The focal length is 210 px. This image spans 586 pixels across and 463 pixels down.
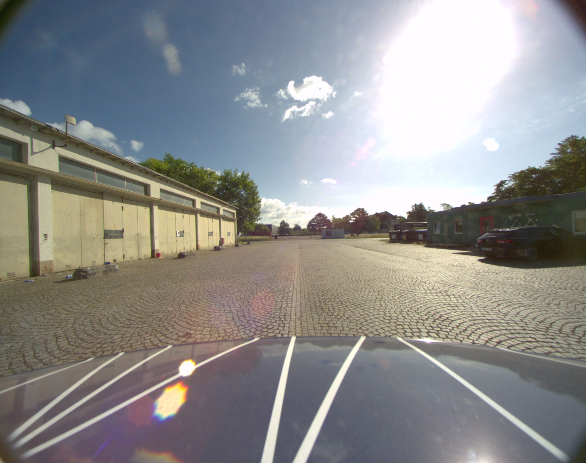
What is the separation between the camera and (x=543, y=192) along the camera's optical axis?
28163mm

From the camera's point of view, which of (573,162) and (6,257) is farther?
(573,162)

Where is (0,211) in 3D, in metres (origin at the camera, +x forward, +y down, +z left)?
(6.70, -0.74, 9.56)

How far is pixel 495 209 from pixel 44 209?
23.0 meters

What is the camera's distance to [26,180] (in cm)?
737

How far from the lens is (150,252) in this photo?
528 inches

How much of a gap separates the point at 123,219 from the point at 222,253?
7217 millimetres

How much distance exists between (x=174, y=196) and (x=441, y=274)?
58.4 feet

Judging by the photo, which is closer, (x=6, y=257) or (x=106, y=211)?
(x=6, y=257)

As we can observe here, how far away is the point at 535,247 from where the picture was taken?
8.44 m

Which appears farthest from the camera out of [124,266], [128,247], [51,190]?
[128,247]

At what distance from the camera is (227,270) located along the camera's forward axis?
9.19m

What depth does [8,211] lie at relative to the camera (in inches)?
272

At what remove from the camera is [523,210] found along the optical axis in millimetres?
12219

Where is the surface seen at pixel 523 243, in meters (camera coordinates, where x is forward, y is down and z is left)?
(8.65, 0.39, -9.65)

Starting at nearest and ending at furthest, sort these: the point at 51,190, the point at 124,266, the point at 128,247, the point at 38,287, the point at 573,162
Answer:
the point at 38,287 < the point at 51,190 < the point at 124,266 < the point at 128,247 < the point at 573,162

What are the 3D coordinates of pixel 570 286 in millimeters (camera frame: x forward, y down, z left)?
(5856, 1489, -7867)

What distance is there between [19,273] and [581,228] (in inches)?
970

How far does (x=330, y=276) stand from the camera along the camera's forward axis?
785 centimetres

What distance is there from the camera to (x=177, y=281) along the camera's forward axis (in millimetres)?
7229

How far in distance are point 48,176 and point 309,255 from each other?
1391 cm

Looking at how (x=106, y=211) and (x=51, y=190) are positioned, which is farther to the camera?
(x=106, y=211)

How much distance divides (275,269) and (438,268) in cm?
734
